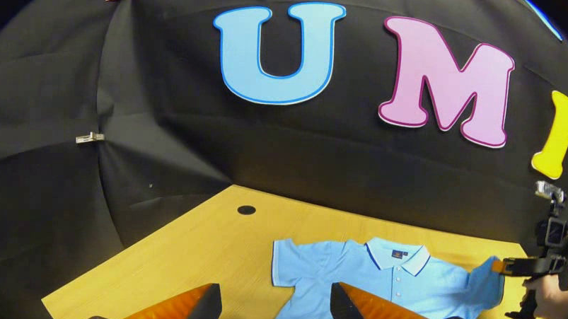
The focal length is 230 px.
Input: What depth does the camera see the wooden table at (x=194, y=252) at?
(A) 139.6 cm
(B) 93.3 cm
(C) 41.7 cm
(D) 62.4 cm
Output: C
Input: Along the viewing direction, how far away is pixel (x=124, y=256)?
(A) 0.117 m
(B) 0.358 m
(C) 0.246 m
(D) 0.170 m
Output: B
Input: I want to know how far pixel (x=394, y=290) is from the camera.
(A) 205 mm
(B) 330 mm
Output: B
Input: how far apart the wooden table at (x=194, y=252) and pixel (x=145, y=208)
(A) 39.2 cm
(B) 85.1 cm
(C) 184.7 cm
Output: A
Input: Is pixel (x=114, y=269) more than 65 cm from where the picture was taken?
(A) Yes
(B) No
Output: B
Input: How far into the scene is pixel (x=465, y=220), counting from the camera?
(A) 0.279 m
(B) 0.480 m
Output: B
